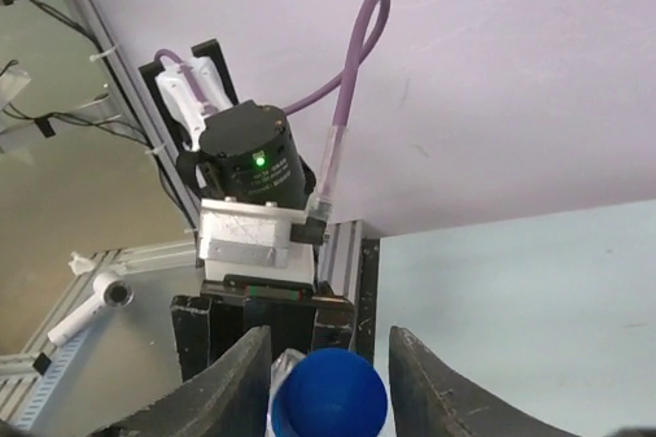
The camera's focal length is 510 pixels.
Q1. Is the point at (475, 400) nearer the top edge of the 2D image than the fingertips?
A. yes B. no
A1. B

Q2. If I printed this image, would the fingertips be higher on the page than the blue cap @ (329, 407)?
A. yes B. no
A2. A

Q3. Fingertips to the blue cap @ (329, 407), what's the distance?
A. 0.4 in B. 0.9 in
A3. B

